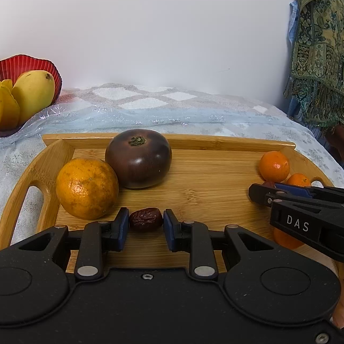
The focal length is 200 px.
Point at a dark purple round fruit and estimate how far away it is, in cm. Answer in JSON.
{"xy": [139, 159], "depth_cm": 17.8}
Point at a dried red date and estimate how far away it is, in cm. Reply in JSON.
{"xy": [145, 223], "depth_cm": 15.8}
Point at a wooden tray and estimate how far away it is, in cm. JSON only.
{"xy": [202, 194], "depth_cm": 20.3}
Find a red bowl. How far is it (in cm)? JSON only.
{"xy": [22, 65], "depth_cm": 33.4}
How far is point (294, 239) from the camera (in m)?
0.135
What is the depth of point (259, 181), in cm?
22.2
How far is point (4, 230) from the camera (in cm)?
11.8
